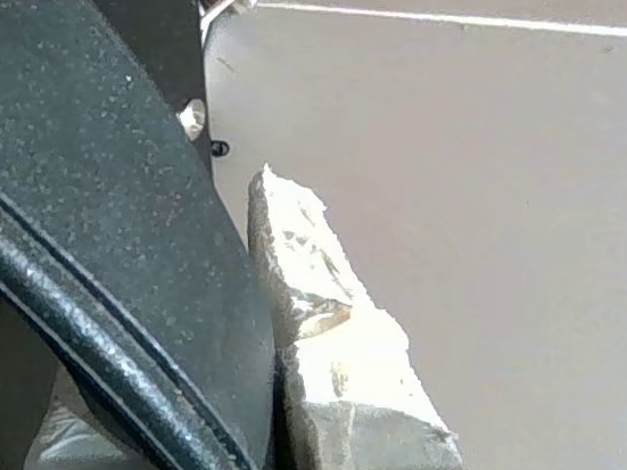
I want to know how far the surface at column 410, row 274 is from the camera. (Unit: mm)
About 667 millimetres.
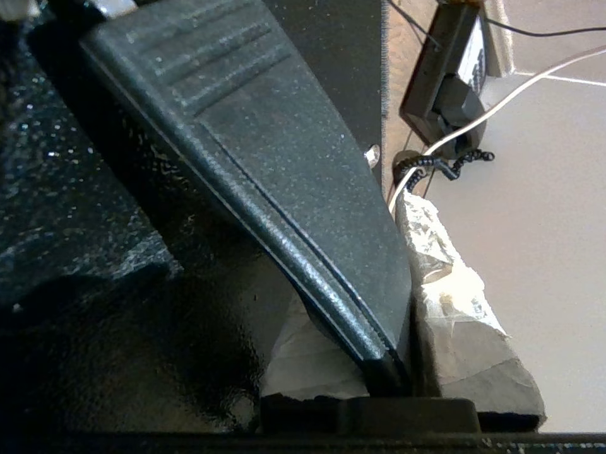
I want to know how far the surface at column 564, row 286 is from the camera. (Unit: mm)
About 591 millimetres.
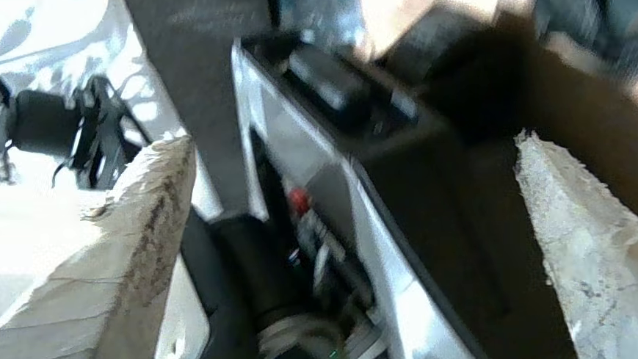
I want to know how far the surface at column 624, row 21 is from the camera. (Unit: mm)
About 204 millimetres.
